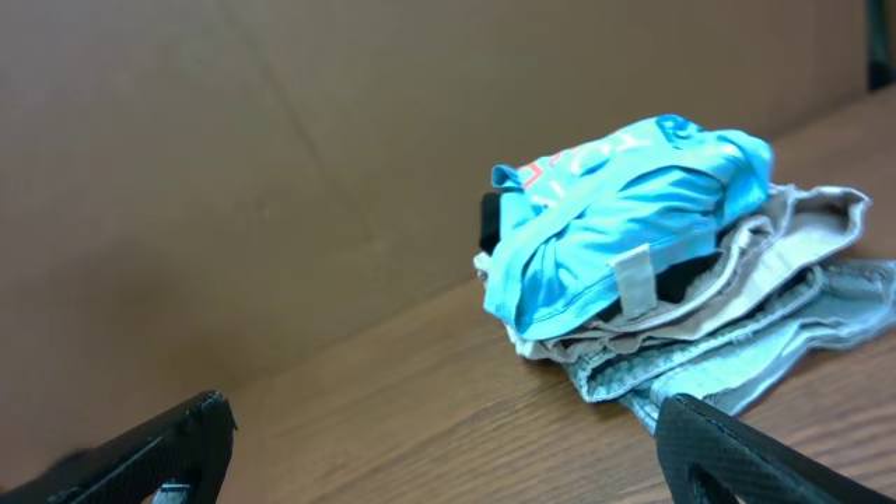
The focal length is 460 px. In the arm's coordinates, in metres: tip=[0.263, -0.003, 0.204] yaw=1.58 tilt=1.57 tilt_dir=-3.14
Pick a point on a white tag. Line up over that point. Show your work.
White tag: at (633, 268)
Going straight down, the gripper lands: below the image
Gap right in the image: about 0.082 m
Gap up in the image: about 0.195 m
Image right, in the arm's axes = (cos(yaw), sin(yaw)) = (cos(1.58), sin(1.58)) = (-0.009, 1.000)
Image up, in the arm's axes = (-sin(yaw), cos(yaw)) = (-1.000, -0.009)
Move = gap right * image right + gap up * image up = 0.082 * (-0.009, 1.000) + 0.195 * (-1.000, -0.009) = (-0.196, 0.080) m
Goal = tip + move = (0.263, -0.003) + (-0.196, 0.080) = (0.067, 0.077) m
Distance to move = sqrt((-0.196)^2 + 0.080^2) = 0.212 m
Lined up to begin with (within 0.02 m)? 0.212 >= 0.02, so no
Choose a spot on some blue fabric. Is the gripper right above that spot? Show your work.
Blue fabric: at (661, 182)
Going straight down, the gripper lands: below the image
Gap right in the image: about 0.123 m
Gap up in the image: about 0.223 m
Image right, in the arm's axes = (cos(yaw), sin(yaw)) = (cos(1.58), sin(1.58)) = (-0.009, 1.000)
Image up, in the arm's axes = (-sin(yaw), cos(yaw)) = (-1.000, -0.009)
Move = gap right * image right + gap up * image up = 0.123 * (-0.009, 1.000) + 0.223 * (-1.000, -0.009) = (-0.224, 0.121) m
Goal = tip + move = (0.263, -0.003) + (-0.224, 0.121) = (0.039, 0.118) m
Distance to move = sqrt((-0.224)^2 + 0.121^2) = 0.255 m
Lined up (within 0.02 m)? 0.255 >= 0.02, so no
